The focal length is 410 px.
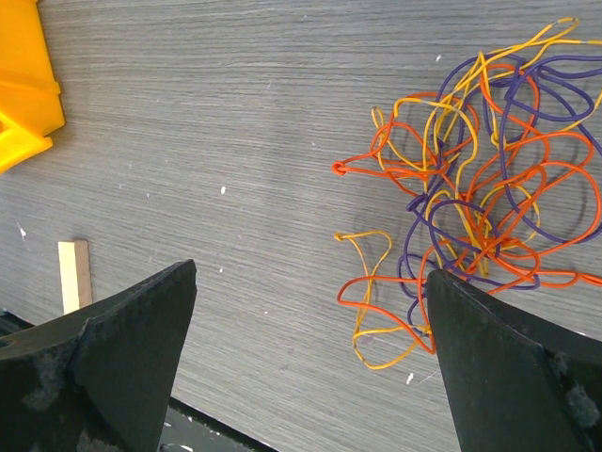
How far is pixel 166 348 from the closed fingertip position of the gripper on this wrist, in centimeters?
5.4

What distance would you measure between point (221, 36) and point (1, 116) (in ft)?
0.65

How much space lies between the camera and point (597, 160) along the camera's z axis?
0.20 metres

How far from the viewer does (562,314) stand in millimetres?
211

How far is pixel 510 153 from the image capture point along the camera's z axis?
216 mm

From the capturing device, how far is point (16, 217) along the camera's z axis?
450mm

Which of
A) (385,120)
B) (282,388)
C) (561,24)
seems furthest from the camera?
(282,388)

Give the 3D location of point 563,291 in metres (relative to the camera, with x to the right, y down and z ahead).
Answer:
(0.141, 0.035, 0.210)

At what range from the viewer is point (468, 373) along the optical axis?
10.6 cm

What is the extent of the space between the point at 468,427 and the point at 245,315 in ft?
0.74

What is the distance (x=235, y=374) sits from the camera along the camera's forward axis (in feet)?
1.07

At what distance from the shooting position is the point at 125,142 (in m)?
0.36

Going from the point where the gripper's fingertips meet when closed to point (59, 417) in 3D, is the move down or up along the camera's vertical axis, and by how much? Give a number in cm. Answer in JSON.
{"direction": "down", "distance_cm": 1.7}

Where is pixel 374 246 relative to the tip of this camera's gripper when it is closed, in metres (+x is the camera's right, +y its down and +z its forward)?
(0.044, -0.004, 0.109)

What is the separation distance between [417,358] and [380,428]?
0.06m

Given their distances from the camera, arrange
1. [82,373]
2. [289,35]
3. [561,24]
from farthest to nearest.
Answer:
[289,35]
[561,24]
[82,373]

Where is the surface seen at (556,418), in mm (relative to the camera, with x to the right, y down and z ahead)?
(44, 33, 67)

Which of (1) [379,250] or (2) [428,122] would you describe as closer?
(2) [428,122]

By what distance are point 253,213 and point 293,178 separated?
42mm

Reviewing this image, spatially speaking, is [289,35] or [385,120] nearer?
[385,120]

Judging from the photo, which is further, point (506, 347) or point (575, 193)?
point (575, 193)

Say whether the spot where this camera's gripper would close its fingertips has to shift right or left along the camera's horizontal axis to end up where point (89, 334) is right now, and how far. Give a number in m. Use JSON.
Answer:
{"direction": "left", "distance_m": 0.046}

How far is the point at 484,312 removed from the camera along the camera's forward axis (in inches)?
3.81

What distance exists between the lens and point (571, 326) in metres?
0.21

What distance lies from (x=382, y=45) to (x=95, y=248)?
1.027ft

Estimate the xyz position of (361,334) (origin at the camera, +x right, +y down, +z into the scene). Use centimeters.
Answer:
(4.1, 7.2, 26.9)

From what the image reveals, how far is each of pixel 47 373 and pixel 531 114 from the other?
23.1cm
